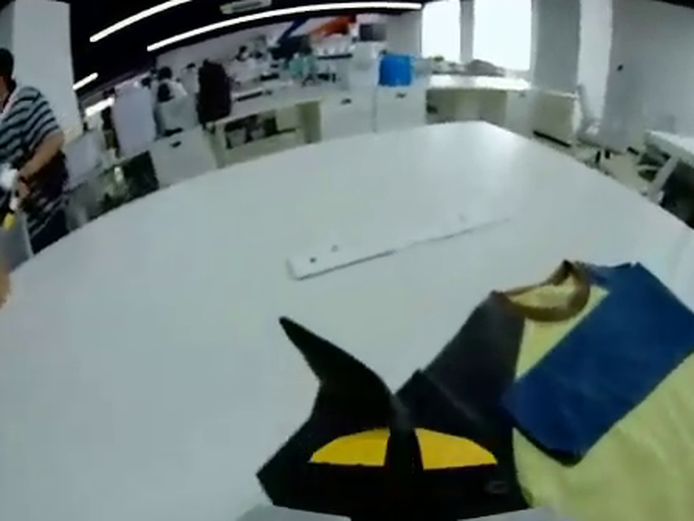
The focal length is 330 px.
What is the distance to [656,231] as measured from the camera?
383mm

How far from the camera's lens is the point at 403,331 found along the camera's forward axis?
30.3 cm

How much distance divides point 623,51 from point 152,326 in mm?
4994

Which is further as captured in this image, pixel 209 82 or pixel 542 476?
pixel 209 82

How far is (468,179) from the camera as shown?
0.584 meters

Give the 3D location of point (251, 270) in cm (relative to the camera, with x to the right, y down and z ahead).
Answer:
(-12.7, 1.1, 42.4)

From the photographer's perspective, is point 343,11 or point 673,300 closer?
point 673,300

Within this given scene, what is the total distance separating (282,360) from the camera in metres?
0.295

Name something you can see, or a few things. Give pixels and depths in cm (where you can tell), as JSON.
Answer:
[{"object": "yellow garment", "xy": [665, 461]}, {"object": "brown collar", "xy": [555, 293], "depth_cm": 29.9}, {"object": "striped shirt", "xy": [19, 144]}, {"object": "black sleeve", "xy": [357, 377], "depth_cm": 13.7}, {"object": "white table", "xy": [169, 331], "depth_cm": 35.1}, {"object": "long white strip", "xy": [392, 244], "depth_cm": 42.6}]

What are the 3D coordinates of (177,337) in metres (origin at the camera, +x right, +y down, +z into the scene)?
(-0.201, 0.083, 0.341)

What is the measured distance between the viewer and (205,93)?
179.3 centimetres

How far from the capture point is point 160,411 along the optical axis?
0.847 feet

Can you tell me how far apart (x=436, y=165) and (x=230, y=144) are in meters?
4.418

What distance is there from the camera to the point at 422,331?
300 mm

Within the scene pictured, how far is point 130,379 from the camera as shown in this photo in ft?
0.970

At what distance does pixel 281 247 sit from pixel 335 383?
0.329m

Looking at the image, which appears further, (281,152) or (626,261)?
(281,152)

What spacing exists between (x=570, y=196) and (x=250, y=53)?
593.4 centimetres
